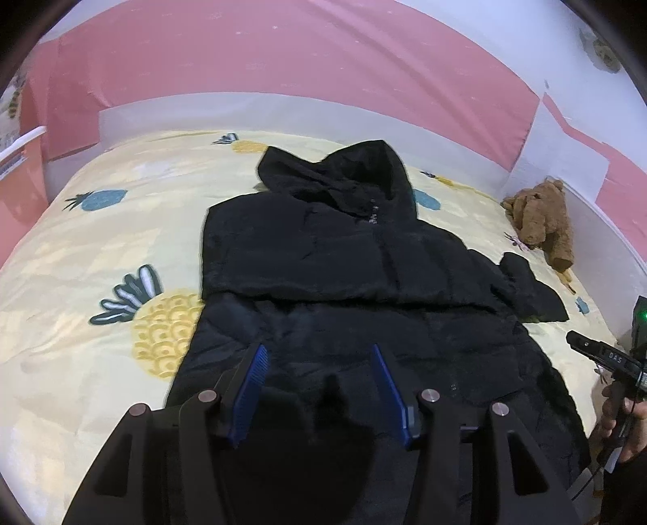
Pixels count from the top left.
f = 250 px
Distance of the black hooded puffer jacket at (324, 258) from the lens? Answer: 0.283 meters
Work out how far the spot at pixel (383, 275) is from the camera's viewpoint. Answer: 0.276 meters
Between the spot at pixel (431, 83) and the spot at pixel (136, 310), what's closest to the camera? Answer: the spot at pixel (136, 310)
